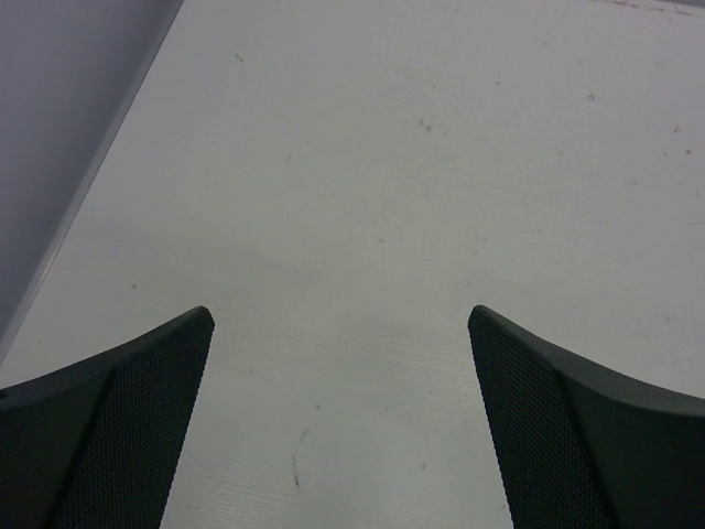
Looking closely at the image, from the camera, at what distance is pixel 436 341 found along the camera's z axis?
14.13 inches

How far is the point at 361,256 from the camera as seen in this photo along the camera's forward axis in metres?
0.385

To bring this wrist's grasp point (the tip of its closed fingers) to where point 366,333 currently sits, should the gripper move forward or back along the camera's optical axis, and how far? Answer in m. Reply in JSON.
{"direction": "forward", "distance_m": 0.213}

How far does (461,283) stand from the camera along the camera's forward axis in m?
0.376

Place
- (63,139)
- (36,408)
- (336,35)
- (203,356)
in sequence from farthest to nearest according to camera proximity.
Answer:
(336,35) → (63,139) → (203,356) → (36,408)

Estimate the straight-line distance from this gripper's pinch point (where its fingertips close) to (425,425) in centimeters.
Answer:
22.1

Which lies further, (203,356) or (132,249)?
(132,249)

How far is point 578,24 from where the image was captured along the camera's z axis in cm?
48.1

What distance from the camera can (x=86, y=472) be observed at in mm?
83

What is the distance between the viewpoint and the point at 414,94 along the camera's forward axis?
17.59 inches

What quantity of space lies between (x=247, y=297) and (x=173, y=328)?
0.826 ft

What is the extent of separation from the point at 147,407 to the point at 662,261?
431 millimetres

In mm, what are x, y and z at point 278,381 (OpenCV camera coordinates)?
(-66, 92, 348)

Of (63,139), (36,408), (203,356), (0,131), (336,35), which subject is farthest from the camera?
(336,35)

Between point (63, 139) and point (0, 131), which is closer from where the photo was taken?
point (0, 131)

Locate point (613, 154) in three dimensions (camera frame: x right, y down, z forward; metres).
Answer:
(0.252, -0.112, 0.423)

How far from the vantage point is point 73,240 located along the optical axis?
0.390 meters

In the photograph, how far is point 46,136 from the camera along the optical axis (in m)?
0.403

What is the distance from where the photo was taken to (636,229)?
0.394 m

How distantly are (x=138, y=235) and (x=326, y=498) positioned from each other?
280 mm

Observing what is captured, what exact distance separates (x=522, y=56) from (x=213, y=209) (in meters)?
0.367

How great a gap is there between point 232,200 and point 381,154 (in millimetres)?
150

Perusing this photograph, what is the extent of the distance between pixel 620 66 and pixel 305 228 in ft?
1.263

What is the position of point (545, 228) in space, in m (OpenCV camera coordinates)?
(0.172, -0.036, 0.395)

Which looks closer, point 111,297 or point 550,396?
point 550,396

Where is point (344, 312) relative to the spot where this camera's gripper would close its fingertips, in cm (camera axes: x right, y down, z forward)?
(-0.5, 1.3, 21.9)

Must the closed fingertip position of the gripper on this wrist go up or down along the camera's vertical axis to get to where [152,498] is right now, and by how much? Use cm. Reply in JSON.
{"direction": "down", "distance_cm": 3.5}
